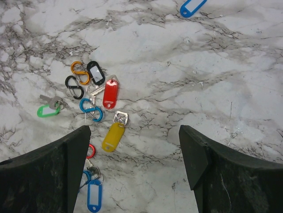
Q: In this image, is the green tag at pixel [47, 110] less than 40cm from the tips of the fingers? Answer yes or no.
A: Yes.
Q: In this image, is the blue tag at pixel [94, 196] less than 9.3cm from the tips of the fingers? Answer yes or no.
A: No.
